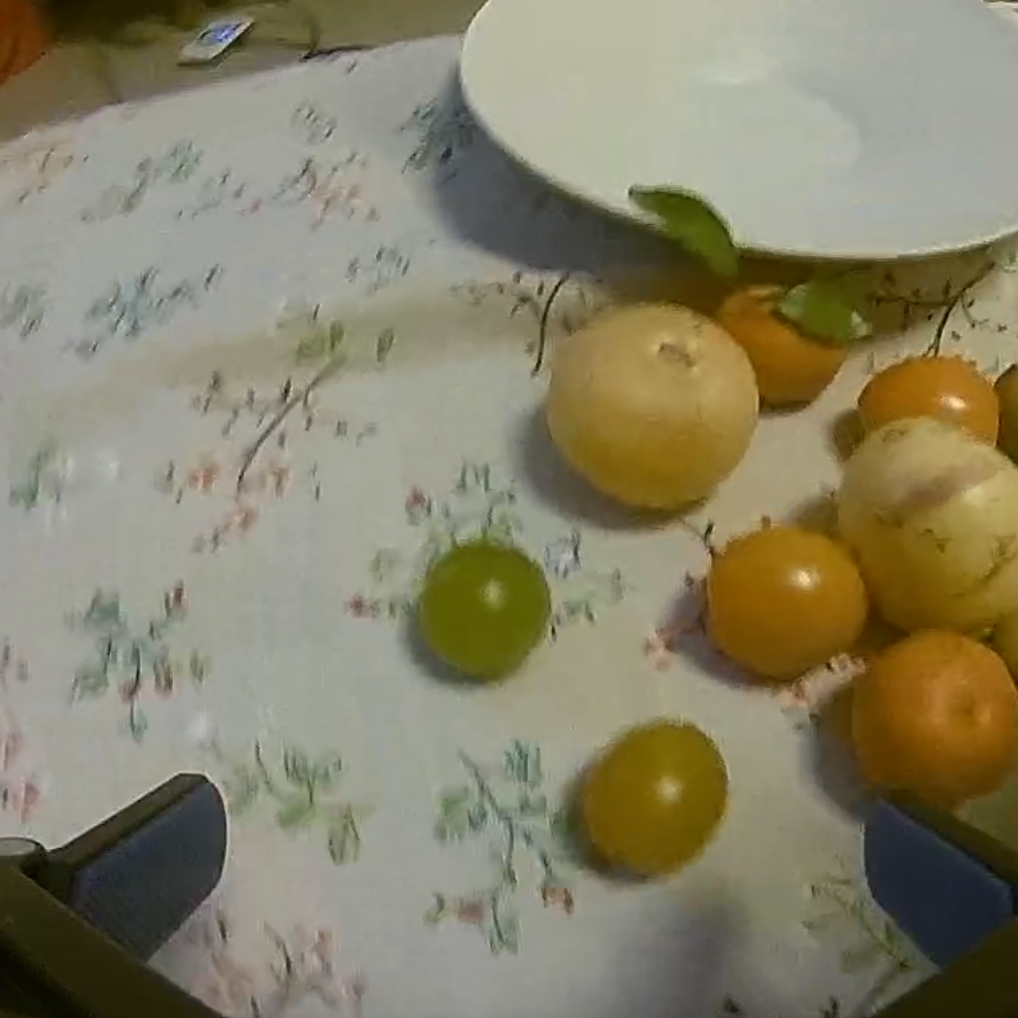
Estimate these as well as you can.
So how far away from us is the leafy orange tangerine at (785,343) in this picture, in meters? 0.255m.
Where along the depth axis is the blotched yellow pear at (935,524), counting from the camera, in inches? 7.9in.
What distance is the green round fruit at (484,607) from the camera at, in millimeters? 223mm.
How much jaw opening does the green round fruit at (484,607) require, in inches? 1.2in.
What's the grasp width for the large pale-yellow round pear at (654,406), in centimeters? 5.2cm.
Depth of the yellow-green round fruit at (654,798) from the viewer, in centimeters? 19.6cm.
